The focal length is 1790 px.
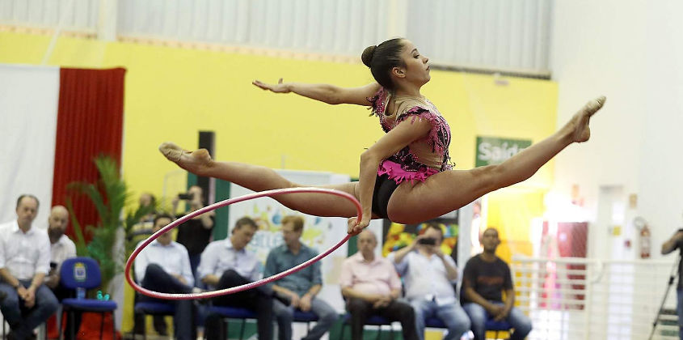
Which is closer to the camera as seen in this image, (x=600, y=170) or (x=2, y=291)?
(x=2, y=291)

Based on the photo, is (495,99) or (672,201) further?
(495,99)

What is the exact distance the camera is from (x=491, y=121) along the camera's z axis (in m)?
27.0

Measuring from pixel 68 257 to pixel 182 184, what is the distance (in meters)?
7.40

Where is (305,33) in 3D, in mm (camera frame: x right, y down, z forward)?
(-537, -2057, 27094)

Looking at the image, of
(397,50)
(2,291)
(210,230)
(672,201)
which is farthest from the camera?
(672,201)

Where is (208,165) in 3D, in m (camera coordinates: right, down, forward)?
(-0.63, -0.02, 8.54)

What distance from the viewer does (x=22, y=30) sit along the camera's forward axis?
2509 centimetres

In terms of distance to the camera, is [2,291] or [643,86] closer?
[2,291]

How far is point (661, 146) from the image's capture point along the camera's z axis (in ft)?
75.7

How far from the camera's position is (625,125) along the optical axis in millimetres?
24469

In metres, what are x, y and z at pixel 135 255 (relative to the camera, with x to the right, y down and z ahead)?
(-1.05, 0.43, 9.13)

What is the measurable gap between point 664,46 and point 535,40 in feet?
19.0

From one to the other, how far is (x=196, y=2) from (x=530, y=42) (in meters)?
5.71

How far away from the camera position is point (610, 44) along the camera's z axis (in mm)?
25469

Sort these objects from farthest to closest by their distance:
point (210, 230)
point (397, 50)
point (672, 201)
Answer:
point (672, 201)
point (210, 230)
point (397, 50)

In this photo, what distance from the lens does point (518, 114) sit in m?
27.3

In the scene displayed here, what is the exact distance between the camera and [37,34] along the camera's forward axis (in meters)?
25.0

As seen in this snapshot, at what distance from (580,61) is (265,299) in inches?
460

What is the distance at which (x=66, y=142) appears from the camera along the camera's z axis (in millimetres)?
23187

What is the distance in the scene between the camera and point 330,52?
2717 centimetres

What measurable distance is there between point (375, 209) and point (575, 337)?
15.4 meters

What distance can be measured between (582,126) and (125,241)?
1345 cm
